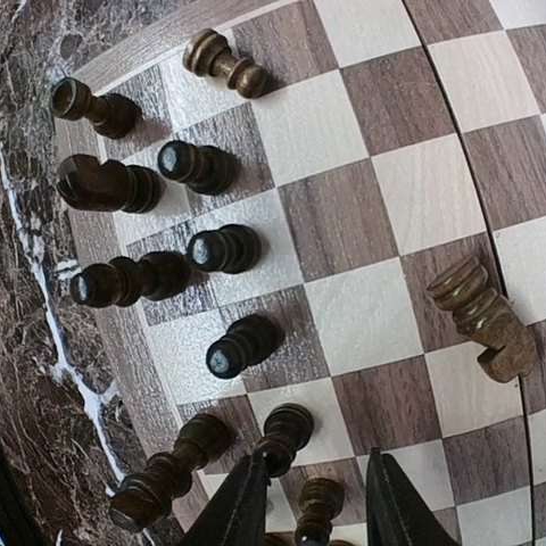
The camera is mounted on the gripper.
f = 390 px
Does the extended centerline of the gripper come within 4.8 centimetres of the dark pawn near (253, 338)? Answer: Yes
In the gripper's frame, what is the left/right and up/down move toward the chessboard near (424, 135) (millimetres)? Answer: 32 to the right; 78 up
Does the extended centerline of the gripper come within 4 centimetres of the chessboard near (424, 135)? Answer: No
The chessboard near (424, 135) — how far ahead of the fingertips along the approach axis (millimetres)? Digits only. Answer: 53
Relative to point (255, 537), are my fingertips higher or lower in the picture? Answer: Higher
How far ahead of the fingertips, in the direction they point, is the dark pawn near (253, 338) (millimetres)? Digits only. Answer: 30
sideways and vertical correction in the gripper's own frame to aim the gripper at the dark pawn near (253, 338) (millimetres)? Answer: 18 to the left; 22 up
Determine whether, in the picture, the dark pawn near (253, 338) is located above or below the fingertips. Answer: Above
